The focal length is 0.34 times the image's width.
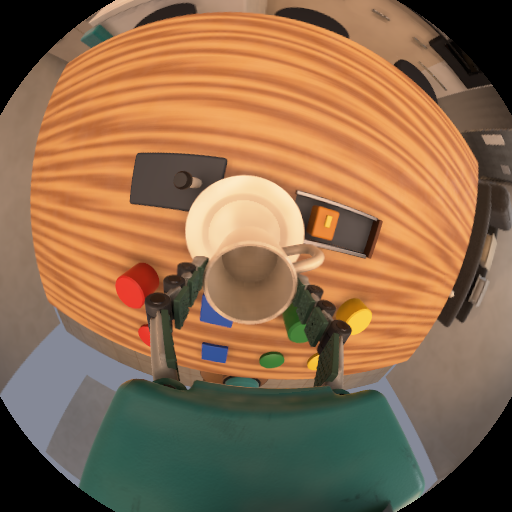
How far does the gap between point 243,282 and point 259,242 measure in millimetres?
103

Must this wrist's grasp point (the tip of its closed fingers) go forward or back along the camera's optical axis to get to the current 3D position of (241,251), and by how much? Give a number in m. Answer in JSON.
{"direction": "forward", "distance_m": 0.063}

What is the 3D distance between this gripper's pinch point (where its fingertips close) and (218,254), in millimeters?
38

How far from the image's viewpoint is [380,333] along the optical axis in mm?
411

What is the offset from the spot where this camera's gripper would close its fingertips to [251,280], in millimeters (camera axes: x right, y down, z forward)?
(-1, 8, 76)

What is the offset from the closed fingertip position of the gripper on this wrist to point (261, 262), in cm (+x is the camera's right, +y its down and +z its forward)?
(1.1, -1.6, 6.9)

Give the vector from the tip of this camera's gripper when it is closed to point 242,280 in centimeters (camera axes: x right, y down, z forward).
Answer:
(-1.3, 0.8, 7.6)

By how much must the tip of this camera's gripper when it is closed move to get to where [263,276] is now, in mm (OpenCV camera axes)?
(14, 2, 75)

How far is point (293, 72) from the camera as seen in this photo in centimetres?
19.5

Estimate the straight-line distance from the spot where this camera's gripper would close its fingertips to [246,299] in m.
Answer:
0.048

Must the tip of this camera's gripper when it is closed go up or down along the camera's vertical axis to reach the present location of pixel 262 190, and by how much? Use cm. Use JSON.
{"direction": "up", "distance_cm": 12.2}

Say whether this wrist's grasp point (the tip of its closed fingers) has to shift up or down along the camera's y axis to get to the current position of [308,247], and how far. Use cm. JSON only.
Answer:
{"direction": "up", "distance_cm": 3.3}

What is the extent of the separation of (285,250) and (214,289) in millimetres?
88

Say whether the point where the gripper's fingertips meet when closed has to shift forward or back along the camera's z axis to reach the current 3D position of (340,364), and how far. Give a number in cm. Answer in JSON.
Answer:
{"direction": "back", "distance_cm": 8.4}

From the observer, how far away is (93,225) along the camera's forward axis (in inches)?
10.82

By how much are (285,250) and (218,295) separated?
88 millimetres

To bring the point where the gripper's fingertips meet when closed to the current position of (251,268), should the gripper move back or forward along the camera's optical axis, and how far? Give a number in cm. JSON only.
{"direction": "forward", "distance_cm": 7.1}

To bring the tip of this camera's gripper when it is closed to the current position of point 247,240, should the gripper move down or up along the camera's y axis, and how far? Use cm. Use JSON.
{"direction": "up", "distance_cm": 3.5}

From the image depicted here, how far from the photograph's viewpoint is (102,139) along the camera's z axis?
21.3 centimetres

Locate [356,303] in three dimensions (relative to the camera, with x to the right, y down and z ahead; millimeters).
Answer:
(222, 105, 335)
